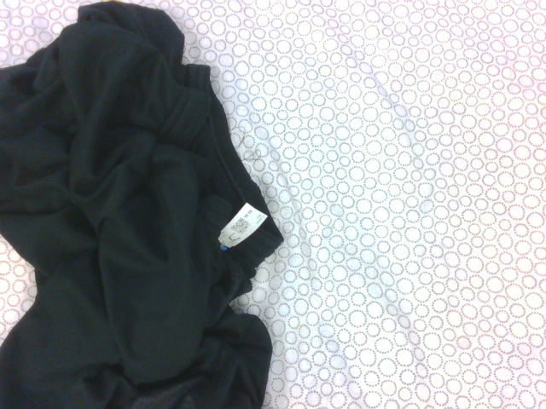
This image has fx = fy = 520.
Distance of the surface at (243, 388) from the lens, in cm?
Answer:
Depth: 40.0 centimeters.
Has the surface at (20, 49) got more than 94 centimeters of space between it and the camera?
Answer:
no
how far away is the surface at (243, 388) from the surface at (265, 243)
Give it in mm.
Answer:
Around 114 millimeters, point to point.
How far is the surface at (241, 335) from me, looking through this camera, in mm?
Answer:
Close to 408 millimeters.
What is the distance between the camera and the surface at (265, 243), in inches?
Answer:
About 16.9 inches from the camera.
